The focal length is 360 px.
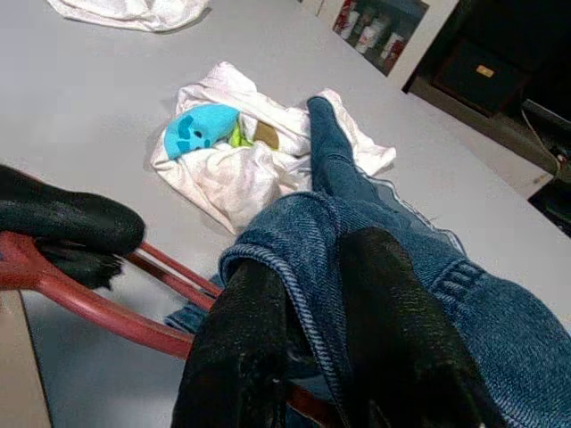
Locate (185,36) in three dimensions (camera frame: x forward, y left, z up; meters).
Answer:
(0.570, 0.156, 0.270)

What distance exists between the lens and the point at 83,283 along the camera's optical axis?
0.107 meters

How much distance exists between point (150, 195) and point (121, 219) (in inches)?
8.38

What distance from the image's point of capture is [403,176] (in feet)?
1.750

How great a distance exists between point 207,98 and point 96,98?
0.375 ft

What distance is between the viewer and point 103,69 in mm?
422

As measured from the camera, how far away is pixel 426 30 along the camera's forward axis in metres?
1.137

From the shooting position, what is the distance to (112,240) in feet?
0.375

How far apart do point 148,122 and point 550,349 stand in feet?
1.271

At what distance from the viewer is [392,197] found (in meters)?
0.449

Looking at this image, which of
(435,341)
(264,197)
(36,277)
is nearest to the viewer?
(435,341)

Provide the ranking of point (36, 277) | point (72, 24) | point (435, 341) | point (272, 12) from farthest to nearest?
point (272, 12)
point (72, 24)
point (36, 277)
point (435, 341)

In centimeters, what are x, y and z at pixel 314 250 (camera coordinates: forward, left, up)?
(8.8, -0.7, -1.0)

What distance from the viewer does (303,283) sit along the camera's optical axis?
0.079 meters

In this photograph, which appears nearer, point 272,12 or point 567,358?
point 567,358

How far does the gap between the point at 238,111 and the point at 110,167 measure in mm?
138

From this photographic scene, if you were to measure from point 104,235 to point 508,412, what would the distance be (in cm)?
12.0

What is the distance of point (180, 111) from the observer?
405 millimetres

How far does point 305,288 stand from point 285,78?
0.571 metres

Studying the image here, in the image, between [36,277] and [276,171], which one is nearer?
[36,277]

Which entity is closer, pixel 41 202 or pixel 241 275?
pixel 241 275

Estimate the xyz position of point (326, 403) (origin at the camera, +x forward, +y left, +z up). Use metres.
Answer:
(0.075, -0.009, -0.041)

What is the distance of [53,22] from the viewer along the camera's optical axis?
453mm
